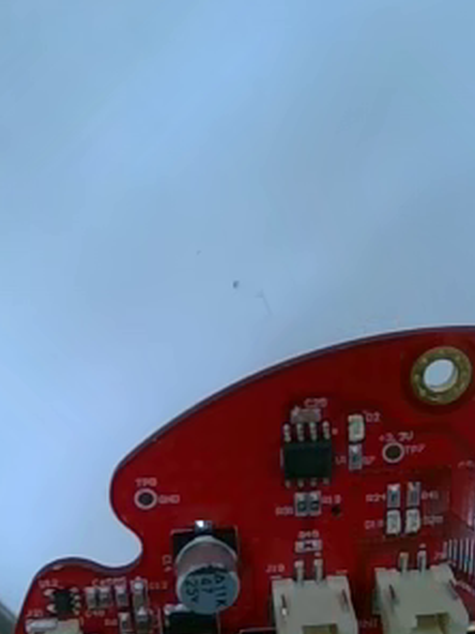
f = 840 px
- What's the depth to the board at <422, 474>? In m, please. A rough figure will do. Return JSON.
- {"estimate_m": 0.10}
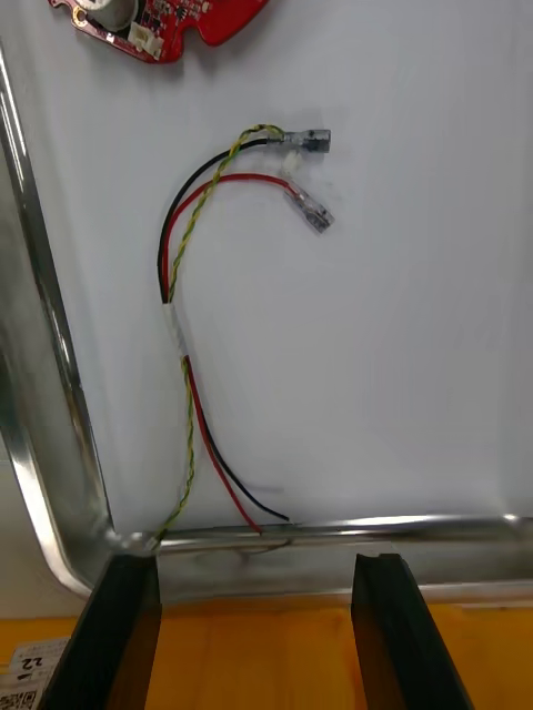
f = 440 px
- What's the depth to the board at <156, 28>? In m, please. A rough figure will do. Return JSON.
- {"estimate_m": 0.14}
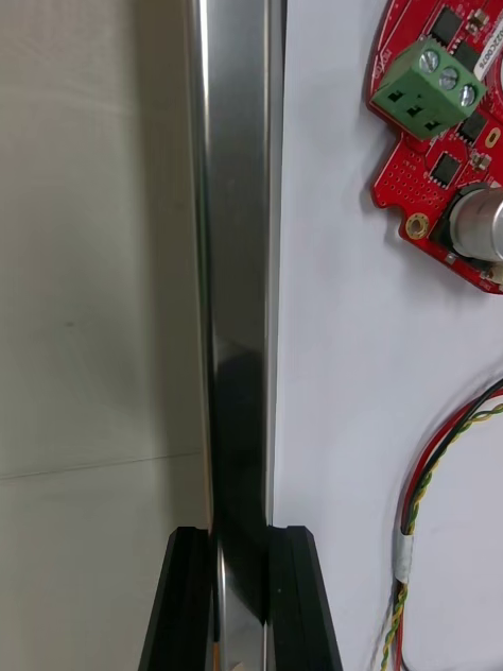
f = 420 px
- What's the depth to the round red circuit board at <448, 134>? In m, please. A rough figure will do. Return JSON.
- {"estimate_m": 0.11}
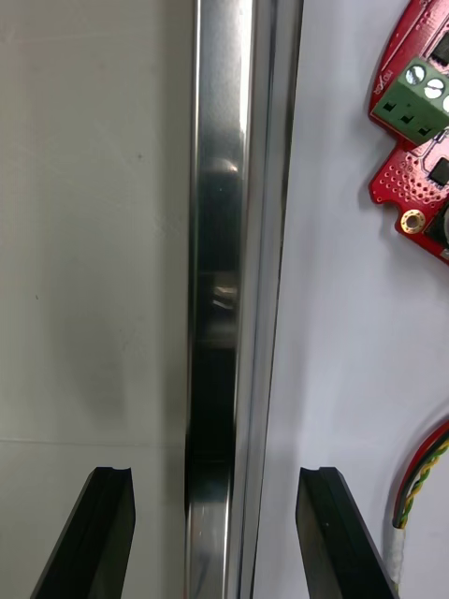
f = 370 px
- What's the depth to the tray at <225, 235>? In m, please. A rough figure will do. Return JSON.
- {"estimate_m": 0.08}
